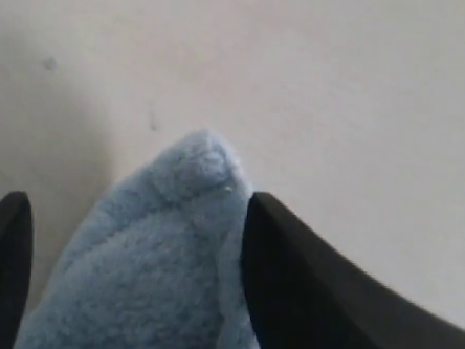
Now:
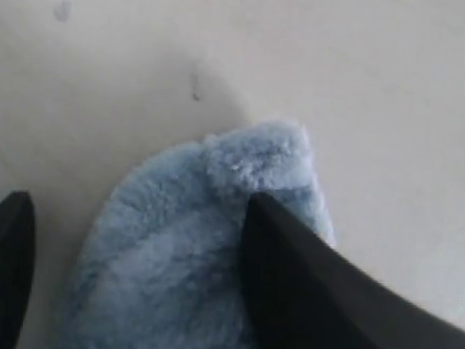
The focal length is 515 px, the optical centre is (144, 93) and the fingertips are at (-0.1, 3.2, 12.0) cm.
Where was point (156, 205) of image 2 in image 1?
[121, 211]
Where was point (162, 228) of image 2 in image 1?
[125, 228]
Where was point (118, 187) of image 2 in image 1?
[100, 199]
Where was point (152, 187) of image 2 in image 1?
[120, 197]
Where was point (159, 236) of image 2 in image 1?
[122, 233]
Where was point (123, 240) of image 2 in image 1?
[96, 237]
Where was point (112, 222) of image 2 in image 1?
[91, 225]
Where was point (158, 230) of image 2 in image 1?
[122, 229]
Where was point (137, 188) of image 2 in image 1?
[108, 197]
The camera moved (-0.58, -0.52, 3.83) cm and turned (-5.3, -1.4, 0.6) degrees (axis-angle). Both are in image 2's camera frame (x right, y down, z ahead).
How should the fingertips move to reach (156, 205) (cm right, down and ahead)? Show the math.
Match in image 1: (121, 211)
Lens distortion: small
With the camera's turn undone = (121, 211) rotated by (5.3, 1.4, -0.6) degrees = (135, 162)
Parallax in y = 162 - 205 = -43 px
Pixels from centre = 162 - 93 = 69 px
Depth = (focal length × move down - pixels from centre × move ahead) / parallax = (515 × (-0.52) - 69 × 3.83) / (-43) = (-267.8 - 264.27) / (-43) = -532.07 / (-43) = 12.4 cm
Right of the camera = (x - centre x) × depth / focal length = (156 - 144) × 12.4 / 515 = 0.3 cm
Down from the camera = (y - centre y) × depth / focal length = (205 - 93) × 12.4 / 515 = 2.7 cm
From the fingertips = (right, down, depth) - fingertips = (0.3, 2.7, 12.4) - (-0.1, 3.2, 12.0) = (0.4, -0.5, 0.4) cm
Between the fingers? maybe
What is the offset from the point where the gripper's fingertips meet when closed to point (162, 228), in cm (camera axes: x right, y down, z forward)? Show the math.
Match in image 1: (125, 228)
Lens distortion: small
With the camera's turn undone = (125, 228) rotated by (5.3, 1.4, -0.6) degrees = (139, 178)
Parallax in y = 178 - 228 = -50 px
Pixels from centre = 178 - 93 = 85 px
Depth = (focal length × move down - pixels from centre × move ahead) / parallax = (515 × (-0.52) - 85 × 3.83) / (-50) = (-267.8 - 325.55) / (-50) = -593.35 / (-50) = 11.9 cm
Right of the camera = (x - centre x) × depth / focal length = (162 - 144) × 11.9 / 515 = 0.4 cm
Down from the camera = (y - centre y) × depth / focal length = (228 - 93) × 11.9 / 515 = 3.1 cm
From the fingertips = (right, down, depth) - fingertips = (0.4, 3.1, 11.9) - (-0.1, 3.2, 12.0) = (0.5, -0.1, -0.1) cm
Between the fingers? yes
